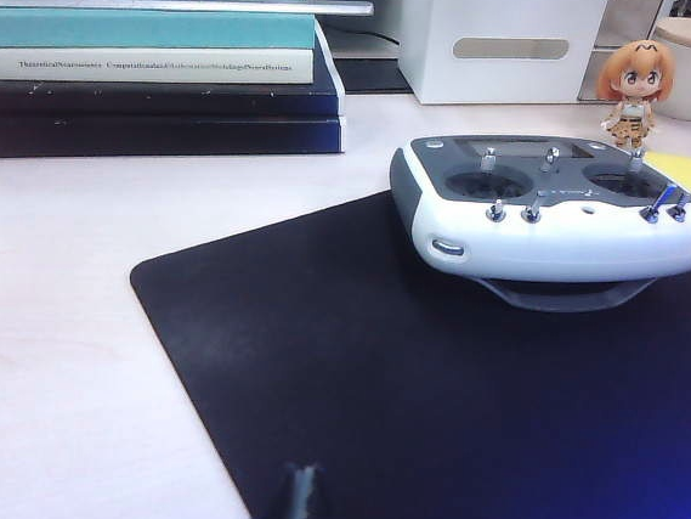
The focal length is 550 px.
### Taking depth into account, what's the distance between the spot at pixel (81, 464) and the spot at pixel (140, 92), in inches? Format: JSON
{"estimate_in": 11.5}

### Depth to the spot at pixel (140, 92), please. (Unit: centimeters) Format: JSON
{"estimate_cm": 42.6}

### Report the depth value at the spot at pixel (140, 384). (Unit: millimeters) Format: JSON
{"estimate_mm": 265}

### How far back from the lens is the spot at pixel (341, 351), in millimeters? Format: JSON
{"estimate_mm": 283}

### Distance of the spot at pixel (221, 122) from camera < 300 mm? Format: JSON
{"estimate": false}

